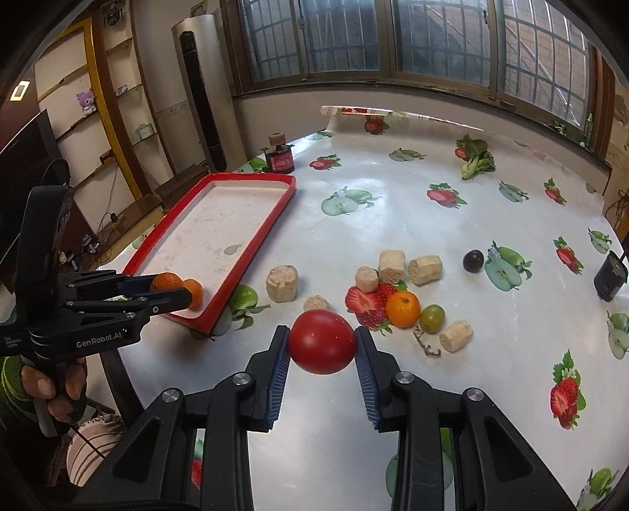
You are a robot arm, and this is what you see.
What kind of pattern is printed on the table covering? Fruit, including strawberries
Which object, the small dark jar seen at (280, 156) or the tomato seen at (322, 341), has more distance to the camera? the small dark jar
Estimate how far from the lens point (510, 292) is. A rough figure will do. 230 millimetres
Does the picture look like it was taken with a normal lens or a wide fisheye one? A wide fisheye lens
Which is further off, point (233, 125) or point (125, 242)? point (233, 125)
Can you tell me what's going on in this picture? A gripper holds a shiny red tomato-like item over a table with a printed cover, with scattered food pieces, a red-rimmed tray and a second gripper nearby.
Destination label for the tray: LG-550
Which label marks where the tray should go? LG-550
